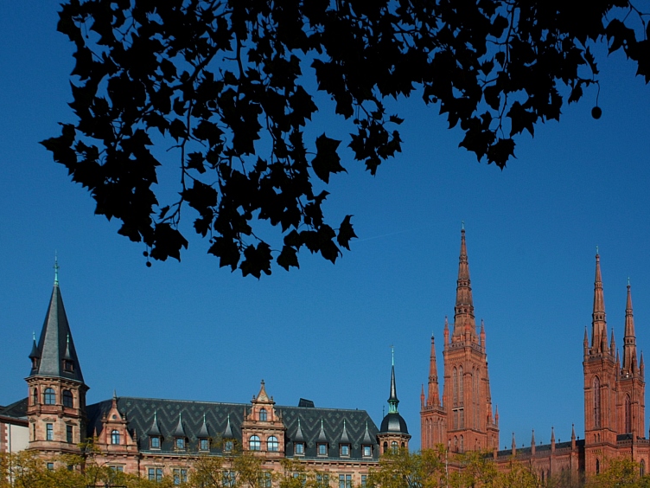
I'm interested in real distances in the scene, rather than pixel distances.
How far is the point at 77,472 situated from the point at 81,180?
51.2 meters

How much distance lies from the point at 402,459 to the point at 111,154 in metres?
53.7

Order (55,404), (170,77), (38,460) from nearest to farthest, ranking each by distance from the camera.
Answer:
1. (170,77)
2. (38,460)
3. (55,404)

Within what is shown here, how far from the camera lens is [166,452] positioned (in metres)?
77.5

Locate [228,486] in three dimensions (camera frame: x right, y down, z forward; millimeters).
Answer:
(-5611, 14105, 59289)

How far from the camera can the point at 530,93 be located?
10.7 meters

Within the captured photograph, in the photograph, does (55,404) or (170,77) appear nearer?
(170,77)

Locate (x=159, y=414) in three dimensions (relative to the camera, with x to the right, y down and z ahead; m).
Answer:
(-12.95, 13.28, 79.51)

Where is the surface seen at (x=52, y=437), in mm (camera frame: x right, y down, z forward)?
(-19017, 13468, 70762)

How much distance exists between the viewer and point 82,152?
952 cm

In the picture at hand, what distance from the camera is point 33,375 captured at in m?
71.1

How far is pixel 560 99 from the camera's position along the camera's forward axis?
10.7 meters

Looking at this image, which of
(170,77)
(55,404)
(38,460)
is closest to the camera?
(170,77)

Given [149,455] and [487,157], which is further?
[149,455]

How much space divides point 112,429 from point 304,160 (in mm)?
69086

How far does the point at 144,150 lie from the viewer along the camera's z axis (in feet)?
31.3

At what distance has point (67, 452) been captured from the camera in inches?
2799

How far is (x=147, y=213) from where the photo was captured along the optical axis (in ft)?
31.8

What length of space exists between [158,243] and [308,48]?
2.46 m

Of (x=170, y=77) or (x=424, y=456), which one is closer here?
(x=170, y=77)

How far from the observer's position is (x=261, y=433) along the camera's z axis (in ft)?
262

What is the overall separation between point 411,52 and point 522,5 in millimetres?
1234

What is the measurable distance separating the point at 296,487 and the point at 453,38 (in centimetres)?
4897
